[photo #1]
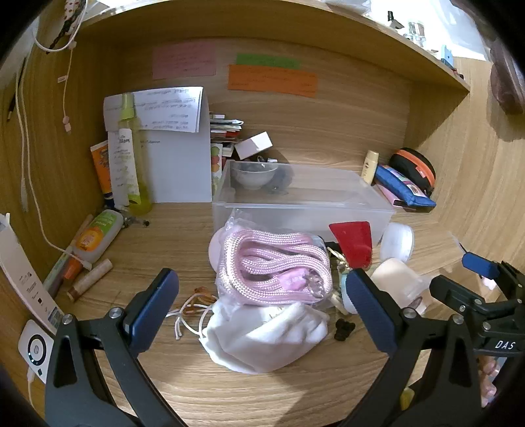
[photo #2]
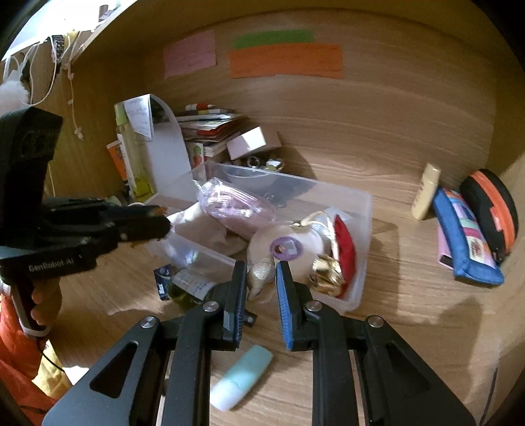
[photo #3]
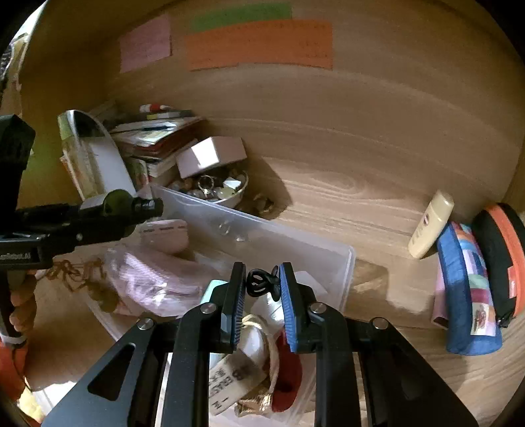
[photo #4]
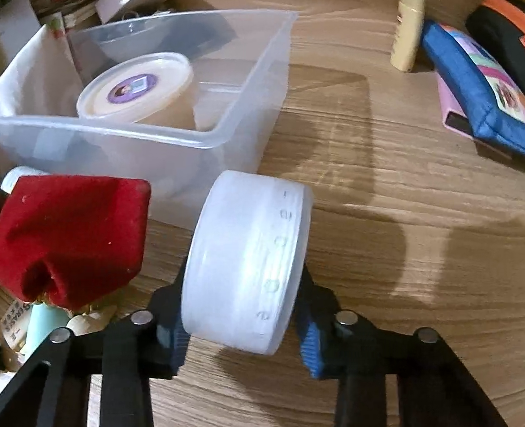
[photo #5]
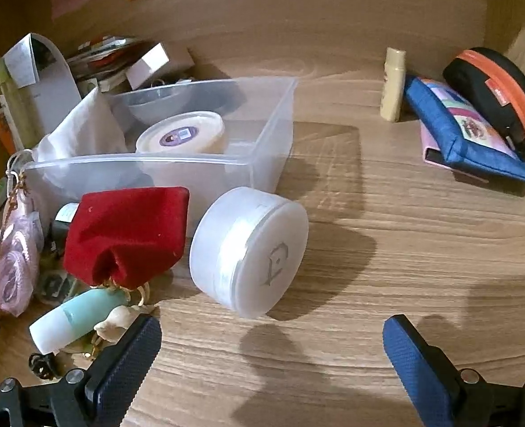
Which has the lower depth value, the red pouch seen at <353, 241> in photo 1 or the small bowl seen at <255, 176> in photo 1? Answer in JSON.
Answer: {"value": "red pouch"}
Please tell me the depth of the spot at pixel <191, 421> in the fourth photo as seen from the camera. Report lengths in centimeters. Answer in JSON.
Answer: {"value_cm": 9.3}
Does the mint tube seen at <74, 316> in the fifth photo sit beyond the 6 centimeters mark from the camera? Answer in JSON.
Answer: {"value": true}
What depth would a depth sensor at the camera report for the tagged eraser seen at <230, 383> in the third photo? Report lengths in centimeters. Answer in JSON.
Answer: {"value_cm": 7.9}
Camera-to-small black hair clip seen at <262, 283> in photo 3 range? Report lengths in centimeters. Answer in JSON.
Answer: {"value_cm": 11.7}
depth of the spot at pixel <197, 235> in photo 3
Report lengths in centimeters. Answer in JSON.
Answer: {"value_cm": 27.1}
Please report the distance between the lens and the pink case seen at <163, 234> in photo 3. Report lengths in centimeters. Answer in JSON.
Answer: {"value_cm": 21.1}
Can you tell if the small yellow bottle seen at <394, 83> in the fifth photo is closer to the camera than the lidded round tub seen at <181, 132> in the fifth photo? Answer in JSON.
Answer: {"value": false}
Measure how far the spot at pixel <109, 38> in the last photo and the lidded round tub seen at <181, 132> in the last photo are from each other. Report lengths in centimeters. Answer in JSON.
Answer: {"value_cm": 32.2}
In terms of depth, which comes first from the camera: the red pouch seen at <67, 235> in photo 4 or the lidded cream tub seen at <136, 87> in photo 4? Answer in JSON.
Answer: {"value": "red pouch"}
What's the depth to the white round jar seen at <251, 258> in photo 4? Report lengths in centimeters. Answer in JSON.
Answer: {"value_cm": 7.6}
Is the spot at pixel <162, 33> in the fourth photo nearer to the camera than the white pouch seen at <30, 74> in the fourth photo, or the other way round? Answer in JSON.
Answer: {"value": "white pouch seen at <30, 74> in the fourth photo"}
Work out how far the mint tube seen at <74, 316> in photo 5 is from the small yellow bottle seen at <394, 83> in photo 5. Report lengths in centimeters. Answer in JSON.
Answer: {"value_cm": 39.2}
